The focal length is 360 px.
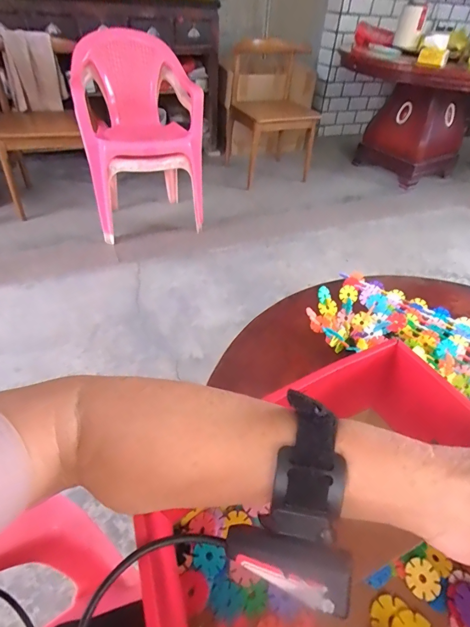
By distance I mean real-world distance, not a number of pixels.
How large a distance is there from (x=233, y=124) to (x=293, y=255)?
0.998 meters

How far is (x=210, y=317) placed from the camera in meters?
1.400

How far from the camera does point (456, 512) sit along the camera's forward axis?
16.9cm

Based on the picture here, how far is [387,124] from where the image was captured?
2139 millimetres

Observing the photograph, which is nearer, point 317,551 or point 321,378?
point 317,551

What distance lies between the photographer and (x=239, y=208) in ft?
6.140

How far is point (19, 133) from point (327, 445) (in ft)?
5.812

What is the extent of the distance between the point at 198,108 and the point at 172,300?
791 millimetres

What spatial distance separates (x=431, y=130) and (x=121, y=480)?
95.01 inches

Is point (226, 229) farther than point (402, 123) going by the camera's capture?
No

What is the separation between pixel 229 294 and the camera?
149.3 centimetres

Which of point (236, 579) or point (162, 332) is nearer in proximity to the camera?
point (236, 579)

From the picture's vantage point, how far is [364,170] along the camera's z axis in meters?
2.287

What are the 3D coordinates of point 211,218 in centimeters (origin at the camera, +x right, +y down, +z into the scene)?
(-11.9, -48.8, 182.8)

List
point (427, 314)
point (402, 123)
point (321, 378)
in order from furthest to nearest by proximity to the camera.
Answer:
point (402, 123), point (427, 314), point (321, 378)

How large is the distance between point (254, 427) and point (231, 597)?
233 millimetres

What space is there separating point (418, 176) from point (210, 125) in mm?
1332

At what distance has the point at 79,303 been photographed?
4.853 ft

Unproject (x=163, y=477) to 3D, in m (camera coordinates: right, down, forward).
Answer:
(-0.039, 0.090, 0.197)

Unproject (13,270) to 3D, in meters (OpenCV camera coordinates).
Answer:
(-0.877, -0.172, 1.415)

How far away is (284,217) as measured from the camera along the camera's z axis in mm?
1895

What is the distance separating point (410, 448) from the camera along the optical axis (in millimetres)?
183

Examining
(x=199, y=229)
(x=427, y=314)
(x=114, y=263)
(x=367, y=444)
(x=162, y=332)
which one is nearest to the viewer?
(x=367, y=444)
